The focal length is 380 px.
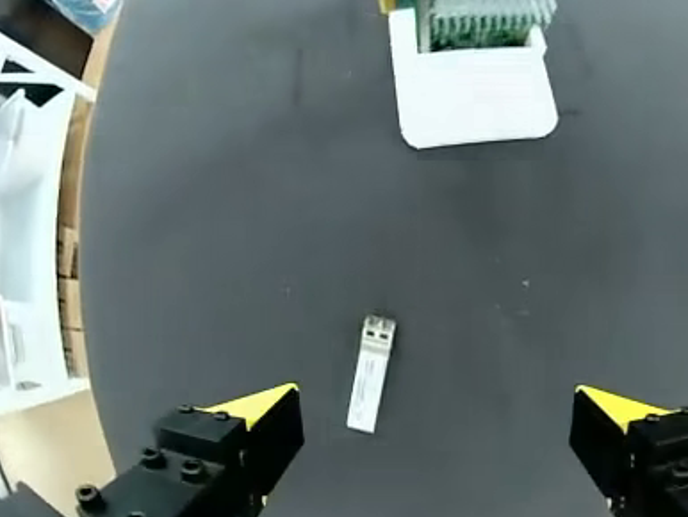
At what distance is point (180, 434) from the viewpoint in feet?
0.255

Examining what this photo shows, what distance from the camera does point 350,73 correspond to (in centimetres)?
19.2

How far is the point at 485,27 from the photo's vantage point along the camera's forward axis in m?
0.127

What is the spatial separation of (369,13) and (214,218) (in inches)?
5.91

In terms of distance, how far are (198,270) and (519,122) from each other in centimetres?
19.1

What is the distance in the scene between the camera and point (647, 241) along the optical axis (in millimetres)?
148

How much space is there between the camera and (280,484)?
187mm

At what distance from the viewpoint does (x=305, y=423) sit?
7.29 inches

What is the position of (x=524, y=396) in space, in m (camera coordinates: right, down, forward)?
(0.086, 0.070, 0.161)

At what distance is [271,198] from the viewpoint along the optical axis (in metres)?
0.196

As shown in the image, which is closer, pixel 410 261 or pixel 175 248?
pixel 410 261

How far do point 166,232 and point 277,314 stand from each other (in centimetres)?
8.8

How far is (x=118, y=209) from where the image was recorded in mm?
222

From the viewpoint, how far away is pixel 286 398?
11.2 centimetres

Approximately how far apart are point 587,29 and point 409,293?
19.3cm

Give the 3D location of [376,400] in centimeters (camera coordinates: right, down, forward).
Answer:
(1.4, 6.8, 17.1)

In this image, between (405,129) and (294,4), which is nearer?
(405,129)

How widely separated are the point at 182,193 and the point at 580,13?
0.268 meters

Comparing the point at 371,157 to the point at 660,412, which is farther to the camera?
the point at 371,157

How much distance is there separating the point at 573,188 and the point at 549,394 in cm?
10.7

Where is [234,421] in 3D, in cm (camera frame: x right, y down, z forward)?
(-3.0, 4.1, 8.7)
